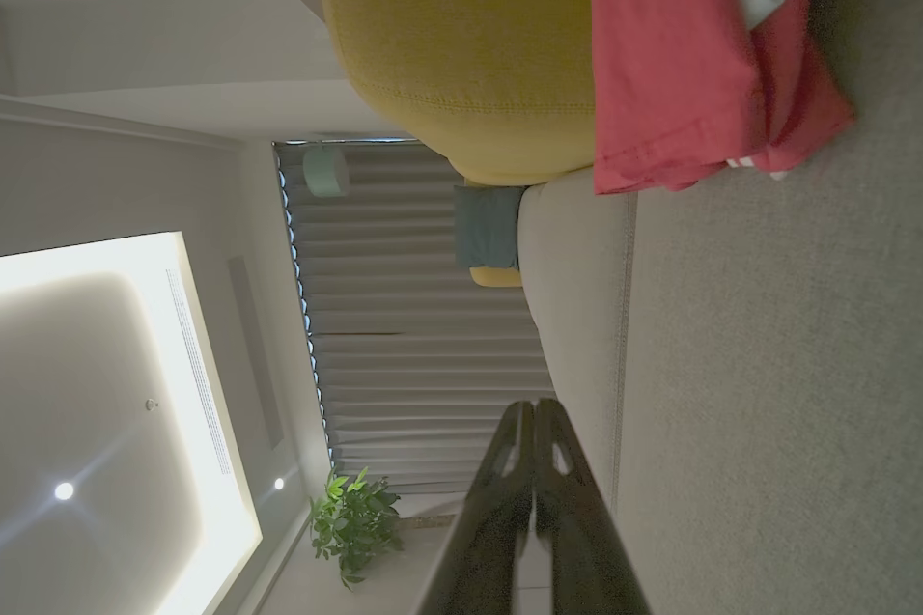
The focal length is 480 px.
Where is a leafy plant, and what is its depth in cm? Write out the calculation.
Location: (356, 516)
Edges: (315, 553), (388, 492)
Span in pixels = √((388 - 315)² + (553 - 492)²) = 95 px
Actual span ≈ 66.6 cm
Depth = focal length · actual span / span in pixels = 480 · 66.6 / 95 = 336.5 cm
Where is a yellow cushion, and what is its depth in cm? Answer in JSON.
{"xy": [463, 60], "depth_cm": 46.0}
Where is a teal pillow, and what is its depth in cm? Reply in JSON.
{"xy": [485, 207], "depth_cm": 268.2}
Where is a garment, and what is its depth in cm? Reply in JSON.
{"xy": [716, 94], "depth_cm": 15.4}
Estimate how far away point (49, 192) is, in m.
1.942
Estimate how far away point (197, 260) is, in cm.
293.0
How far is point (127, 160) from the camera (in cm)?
236.7
